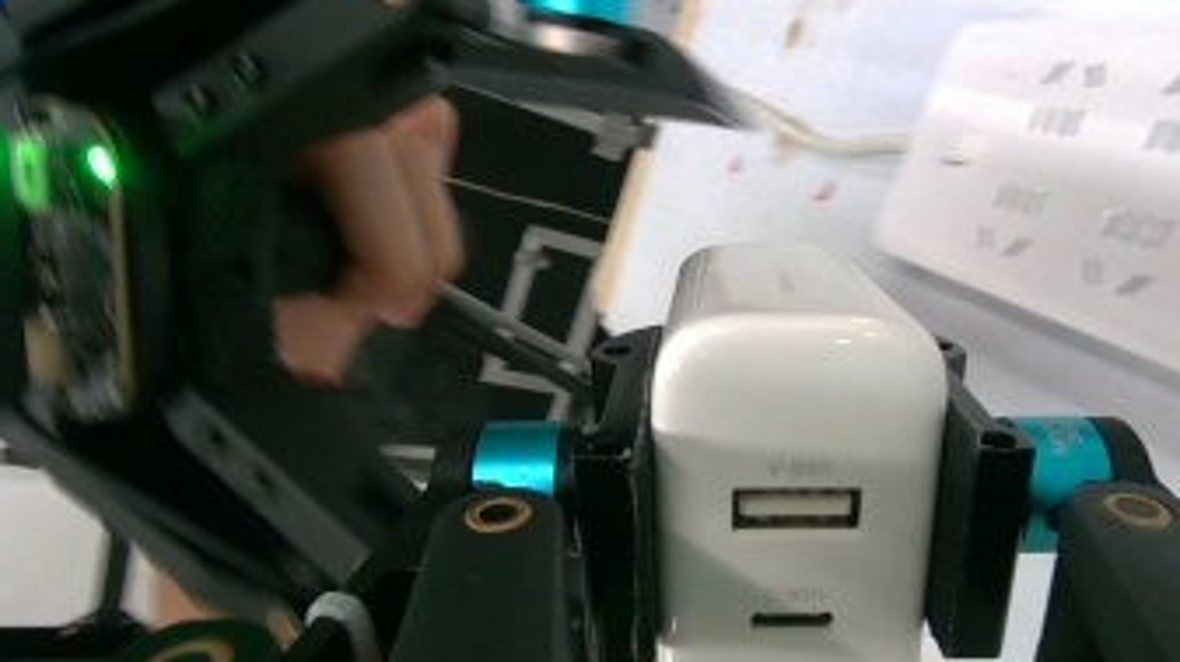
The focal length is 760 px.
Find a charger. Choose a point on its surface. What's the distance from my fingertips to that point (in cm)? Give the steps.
Where the fingertips would meet: pixel (755, 435), depth ≈ 11.2 cm
Charger: pixel (803, 380), depth ≈ 8.5 cm
Forward = object depth − fingertip depth = 8.5 − 11.2 = -2.7 cm
Right of the fingertips ≈ 0.3 cm
Down from the fingertips ≈ -0.8 cm
Straight-line distance = √(forward² + right² + down²) = √((-2.7)² + 0.3² + (-0.8)²) = 2.8 cm
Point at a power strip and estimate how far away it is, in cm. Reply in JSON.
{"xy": [1167, 180], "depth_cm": 20.0}
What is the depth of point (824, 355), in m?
0.09
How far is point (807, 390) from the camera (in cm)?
8.5
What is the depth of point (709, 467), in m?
0.09
